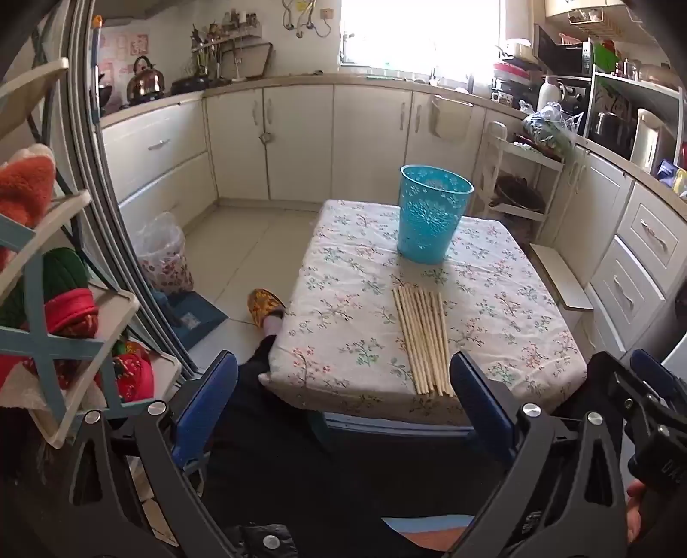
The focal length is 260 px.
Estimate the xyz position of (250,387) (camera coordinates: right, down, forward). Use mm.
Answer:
(-126, 150, 329)

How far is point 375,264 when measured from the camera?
48.3cm

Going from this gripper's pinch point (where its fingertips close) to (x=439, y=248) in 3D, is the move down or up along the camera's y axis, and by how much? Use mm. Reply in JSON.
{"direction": "up", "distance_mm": 92}

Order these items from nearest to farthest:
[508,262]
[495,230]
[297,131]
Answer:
[508,262], [495,230], [297,131]

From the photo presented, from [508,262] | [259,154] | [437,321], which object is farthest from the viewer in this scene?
[259,154]

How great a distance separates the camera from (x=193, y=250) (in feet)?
3.976

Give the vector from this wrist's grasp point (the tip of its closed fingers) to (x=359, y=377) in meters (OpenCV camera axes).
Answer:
(0.021, 0.085, 0.176)

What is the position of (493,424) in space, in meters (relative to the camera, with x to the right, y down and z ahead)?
(0.051, 0.049, 0.069)

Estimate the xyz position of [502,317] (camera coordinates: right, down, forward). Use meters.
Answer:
(0.272, 0.066, 0.387)

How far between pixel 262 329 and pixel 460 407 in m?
0.705

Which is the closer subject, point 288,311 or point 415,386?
point 415,386

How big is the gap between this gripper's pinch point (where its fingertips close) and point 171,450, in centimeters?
9.3

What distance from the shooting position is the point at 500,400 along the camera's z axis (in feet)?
0.236

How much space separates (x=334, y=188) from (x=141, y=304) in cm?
113.4

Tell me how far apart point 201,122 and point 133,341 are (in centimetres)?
131.0

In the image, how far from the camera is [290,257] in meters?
1.192

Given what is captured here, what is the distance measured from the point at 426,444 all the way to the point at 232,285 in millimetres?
919

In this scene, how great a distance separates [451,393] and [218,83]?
197.0cm

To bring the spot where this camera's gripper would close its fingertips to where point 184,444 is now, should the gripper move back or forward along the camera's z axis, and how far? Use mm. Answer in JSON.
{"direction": "back", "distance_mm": 71}

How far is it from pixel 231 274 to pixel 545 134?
1.495m

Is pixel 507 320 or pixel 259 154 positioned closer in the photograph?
pixel 507 320

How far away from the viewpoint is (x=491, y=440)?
0.067 m

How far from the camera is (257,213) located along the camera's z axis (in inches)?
58.76

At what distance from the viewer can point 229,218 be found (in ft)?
4.756

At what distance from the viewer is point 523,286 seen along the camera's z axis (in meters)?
0.449

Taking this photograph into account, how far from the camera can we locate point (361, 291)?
0.427m

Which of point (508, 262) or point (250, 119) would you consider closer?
point (508, 262)
